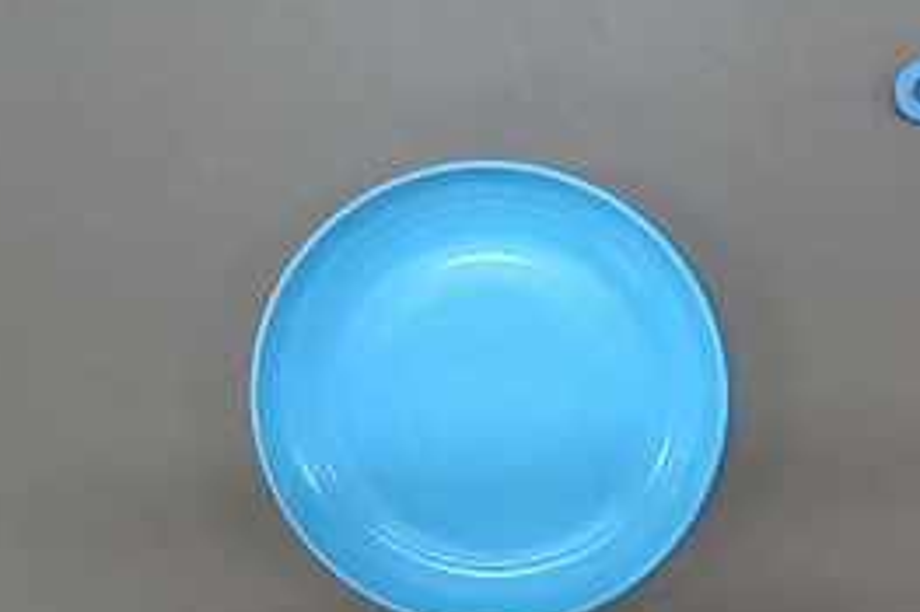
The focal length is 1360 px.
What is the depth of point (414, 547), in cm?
58.8
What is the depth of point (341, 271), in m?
0.571
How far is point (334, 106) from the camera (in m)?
0.569
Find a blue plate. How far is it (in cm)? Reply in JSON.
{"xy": [484, 386], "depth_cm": 58.2}
